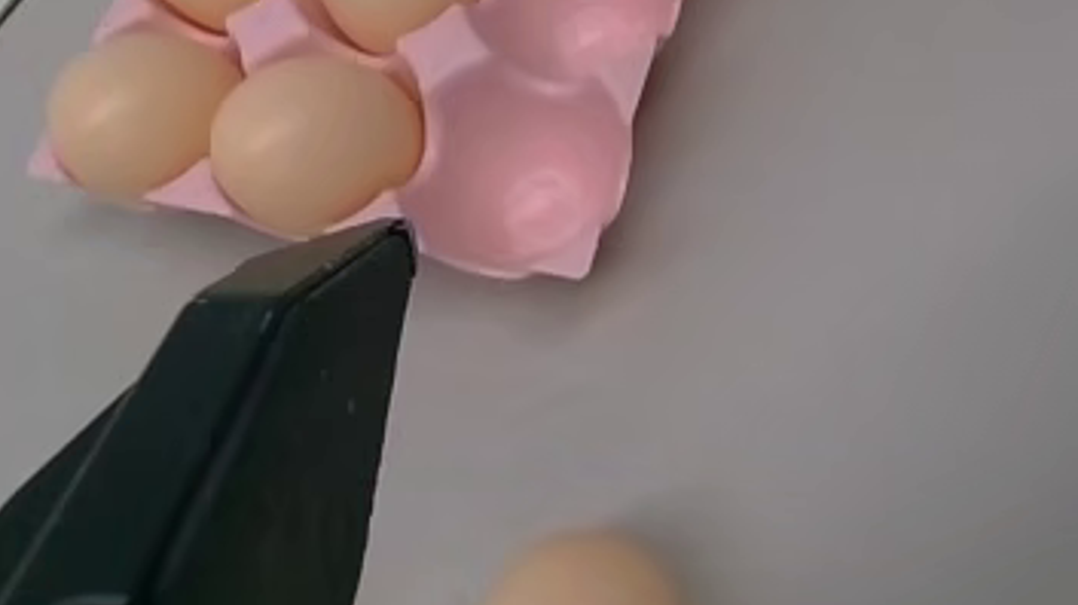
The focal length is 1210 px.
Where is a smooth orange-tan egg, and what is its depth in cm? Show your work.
Location: (132, 105)
Edge pixels: (97, 194), (167, 34)
Size in pixels = sqrt((167 - 97)**2 + (194 - 34)**2) = 175 px
Physical size ~ 3.8 cm
Distance from the camera = focal length * physical size / size in pixels = 1210 * 3.8 / 175 = 26.3 cm
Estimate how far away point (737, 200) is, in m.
0.266
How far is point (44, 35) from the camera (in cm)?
32.4
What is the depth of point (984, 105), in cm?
26.7
